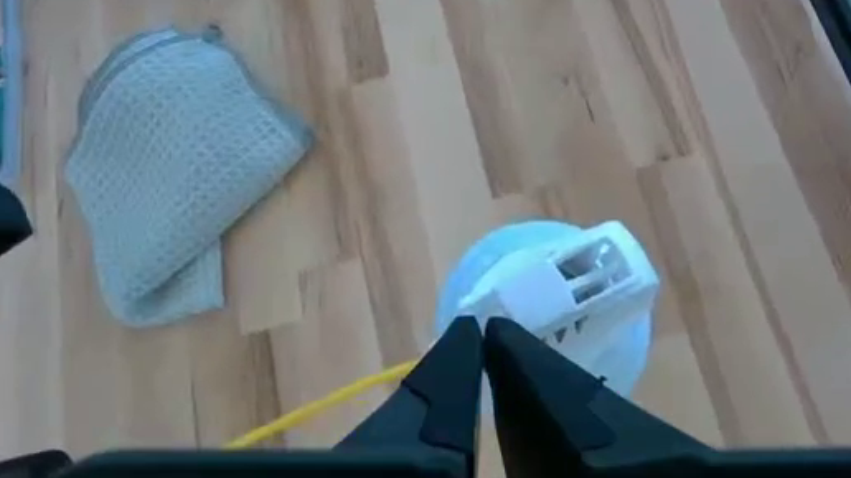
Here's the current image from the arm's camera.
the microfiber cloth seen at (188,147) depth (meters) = 0.327
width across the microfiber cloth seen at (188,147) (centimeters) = 11.7
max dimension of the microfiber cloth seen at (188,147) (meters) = 0.176
